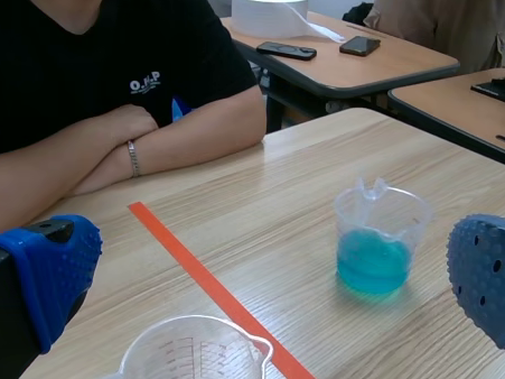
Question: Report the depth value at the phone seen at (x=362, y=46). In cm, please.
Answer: Maybe 120.5 cm.

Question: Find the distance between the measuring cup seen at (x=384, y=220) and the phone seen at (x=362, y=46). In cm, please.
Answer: Just about 87.3 cm.

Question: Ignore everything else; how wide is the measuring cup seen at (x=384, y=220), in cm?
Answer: I'd put it at 7.9 cm.

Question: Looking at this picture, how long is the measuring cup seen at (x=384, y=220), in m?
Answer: I'd say 0.117 m.

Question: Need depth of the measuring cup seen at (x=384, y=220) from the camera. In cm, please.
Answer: Looks like 48.9 cm.

